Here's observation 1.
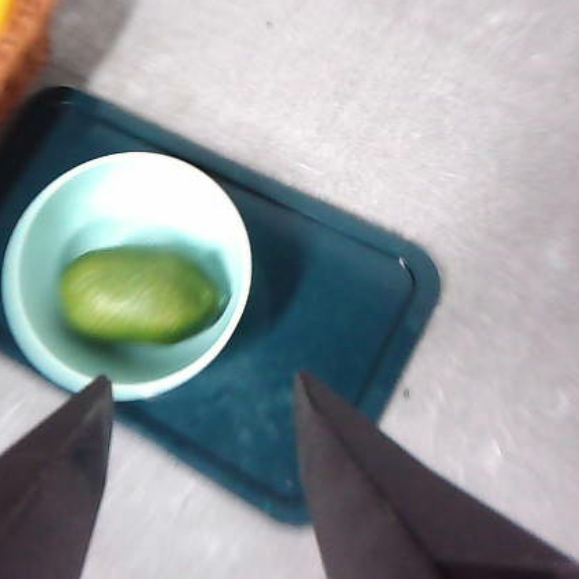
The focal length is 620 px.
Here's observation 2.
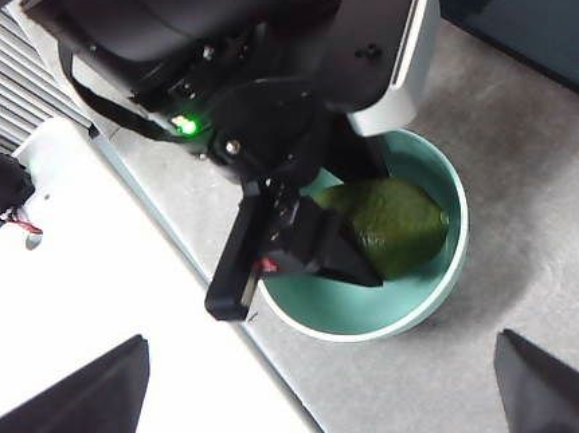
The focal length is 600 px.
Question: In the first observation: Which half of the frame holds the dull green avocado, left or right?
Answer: left

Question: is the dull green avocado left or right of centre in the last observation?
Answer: right

